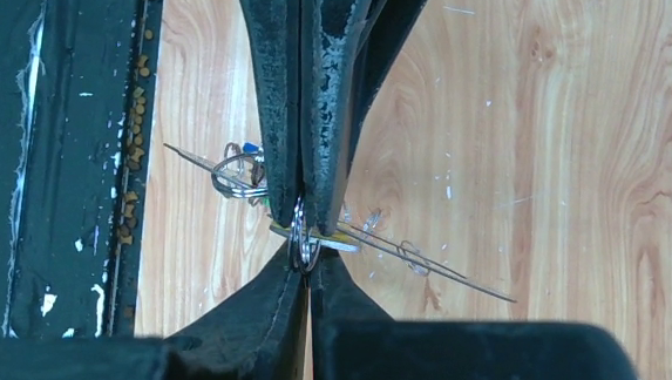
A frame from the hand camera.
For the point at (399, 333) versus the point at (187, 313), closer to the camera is the point at (399, 333).
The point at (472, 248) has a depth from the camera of 35.6 centimeters.
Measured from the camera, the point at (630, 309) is 35.9 centimeters away.
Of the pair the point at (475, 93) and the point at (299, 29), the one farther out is the point at (475, 93).
